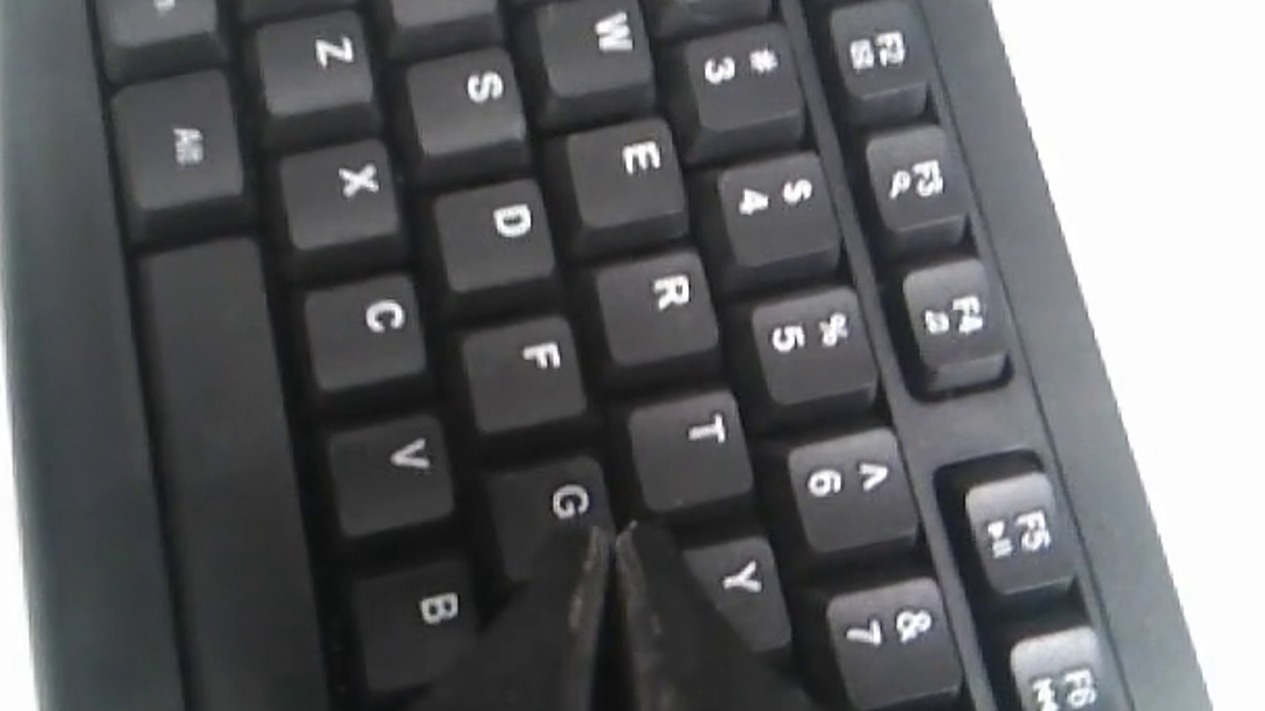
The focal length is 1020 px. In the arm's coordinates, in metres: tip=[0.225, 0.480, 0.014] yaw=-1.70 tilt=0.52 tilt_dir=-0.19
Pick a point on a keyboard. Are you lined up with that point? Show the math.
Keyboard: at (440, 238)
Spot straight below the gripper: (608, 650)
Offset right in the picture ~ -0.023 m
Offset up in the picture ~ 0.051 m
Picture right, in the arm's axes = (cos(yaw), sin(yaw)) = (cos(-1.70), sin(-1.70)) = (-0.129, -0.992)
Picture up, in the arm's axes = (-sin(yaw), cos(yaw)) = (0.992, -0.129)
Move = offset right * picture right + offset up * picture up = -0.023 * (-0.129, -0.992) + 0.051 * (0.992, -0.129) = (0.054, 0.016) m
New position = tip + move = (0.225, 0.480) + (0.054, 0.016) = (0.279, 0.496) m
Distance to move = sqrt(0.054**2 + 0.016**2) = 0.056 m
Lined up (within 0.02 m)? 0.056 >= 0.02, so no
